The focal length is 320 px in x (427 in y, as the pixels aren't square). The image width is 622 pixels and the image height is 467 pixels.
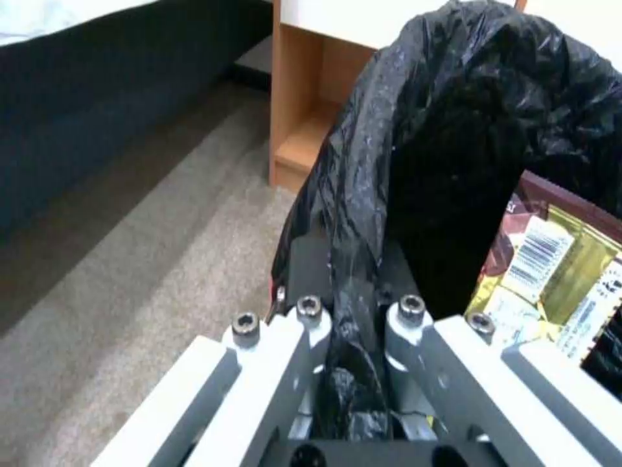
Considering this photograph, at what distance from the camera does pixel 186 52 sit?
0.501 meters

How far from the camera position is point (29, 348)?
451mm

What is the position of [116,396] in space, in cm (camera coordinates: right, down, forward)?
(-26.1, 16.4, 42.3)

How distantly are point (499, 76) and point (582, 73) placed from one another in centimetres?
4.2

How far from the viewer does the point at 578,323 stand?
19.1 centimetres

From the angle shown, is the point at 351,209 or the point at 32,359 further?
the point at 32,359

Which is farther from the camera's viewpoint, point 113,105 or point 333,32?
point 333,32

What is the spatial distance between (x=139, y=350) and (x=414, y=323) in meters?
0.484

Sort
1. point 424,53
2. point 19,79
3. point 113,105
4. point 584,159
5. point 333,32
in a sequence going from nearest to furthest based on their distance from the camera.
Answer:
point 424,53 → point 584,159 → point 19,79 → point 113,105 → point 333,32

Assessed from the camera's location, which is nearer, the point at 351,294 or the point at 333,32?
the point at 351,294

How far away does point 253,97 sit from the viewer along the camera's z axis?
1018 mm

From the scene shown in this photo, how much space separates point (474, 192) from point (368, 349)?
155mm

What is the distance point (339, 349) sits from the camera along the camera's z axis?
0.087 metres

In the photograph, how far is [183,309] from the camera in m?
0.514

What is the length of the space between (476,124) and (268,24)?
696 mm

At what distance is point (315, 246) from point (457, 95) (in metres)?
0.103

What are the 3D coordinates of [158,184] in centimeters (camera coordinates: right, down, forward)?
(-33.9, -8.3, 70.6)

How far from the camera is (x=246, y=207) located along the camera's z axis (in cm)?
68.2

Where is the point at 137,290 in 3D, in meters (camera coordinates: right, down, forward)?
(-0.290, 0.071, 0.528)

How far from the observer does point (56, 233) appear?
1.930 ft

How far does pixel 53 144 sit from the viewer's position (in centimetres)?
33.7

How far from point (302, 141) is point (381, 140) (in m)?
0.648

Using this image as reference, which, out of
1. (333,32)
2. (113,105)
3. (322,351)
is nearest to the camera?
(322,351)
